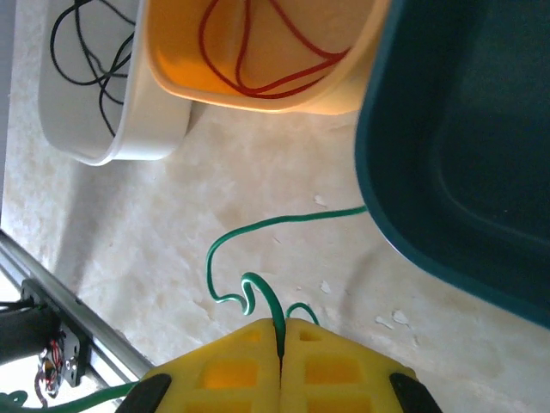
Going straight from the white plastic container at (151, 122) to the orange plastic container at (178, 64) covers 51 millimetres.
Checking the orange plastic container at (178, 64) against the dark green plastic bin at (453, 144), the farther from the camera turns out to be the orange plastic container.
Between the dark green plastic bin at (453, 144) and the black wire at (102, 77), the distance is 324 millimetres.
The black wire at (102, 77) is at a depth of 333 millimetres.
